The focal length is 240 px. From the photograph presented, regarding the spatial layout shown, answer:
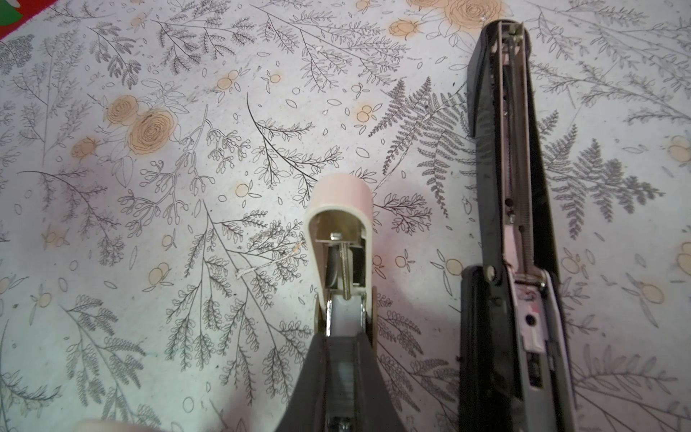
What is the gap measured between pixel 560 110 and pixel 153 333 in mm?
273

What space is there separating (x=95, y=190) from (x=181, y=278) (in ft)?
0.333

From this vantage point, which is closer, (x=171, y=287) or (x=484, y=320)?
(x=484, y=320)

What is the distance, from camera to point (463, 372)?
0.111 meters

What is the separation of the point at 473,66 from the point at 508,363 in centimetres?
15.6

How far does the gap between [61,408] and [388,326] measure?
0.178 meters

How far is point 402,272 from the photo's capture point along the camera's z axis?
13.1cm

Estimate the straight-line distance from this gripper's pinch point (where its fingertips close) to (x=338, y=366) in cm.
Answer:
0.6

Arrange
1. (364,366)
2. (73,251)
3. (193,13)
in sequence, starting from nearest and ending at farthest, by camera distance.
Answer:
1. (364,366)
2. (73,251)
3. (193,13)

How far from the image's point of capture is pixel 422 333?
12.0 cm

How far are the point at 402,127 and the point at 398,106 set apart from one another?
0.68 inches

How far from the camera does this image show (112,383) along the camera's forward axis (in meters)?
0.130

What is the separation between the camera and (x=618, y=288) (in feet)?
0.381

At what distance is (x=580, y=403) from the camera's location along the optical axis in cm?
10.4

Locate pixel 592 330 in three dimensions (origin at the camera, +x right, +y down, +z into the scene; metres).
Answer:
(0.116, 0.052, 0.112)

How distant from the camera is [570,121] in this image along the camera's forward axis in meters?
0.148

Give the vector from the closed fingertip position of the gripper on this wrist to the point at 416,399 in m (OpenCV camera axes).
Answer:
(0.035, 0.031, 0.017)

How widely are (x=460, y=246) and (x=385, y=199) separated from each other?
47mm

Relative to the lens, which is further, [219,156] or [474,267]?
[219,156]

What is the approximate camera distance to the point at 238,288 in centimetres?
13.8

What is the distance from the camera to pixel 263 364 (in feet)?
0.407

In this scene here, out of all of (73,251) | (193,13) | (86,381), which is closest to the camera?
(86,381)

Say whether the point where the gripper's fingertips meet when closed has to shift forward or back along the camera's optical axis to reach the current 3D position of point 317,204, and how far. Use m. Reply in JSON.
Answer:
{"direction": "back", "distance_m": 0.025}

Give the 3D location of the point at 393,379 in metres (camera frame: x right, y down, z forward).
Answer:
(0.025, 0.075, 0.115)

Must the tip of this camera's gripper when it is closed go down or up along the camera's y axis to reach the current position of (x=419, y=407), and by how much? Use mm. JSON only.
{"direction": "down", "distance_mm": 34}

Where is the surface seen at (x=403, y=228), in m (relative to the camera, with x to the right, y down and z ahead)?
(0.036, 0.010, 0.139)

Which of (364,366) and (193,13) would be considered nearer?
(364,366)
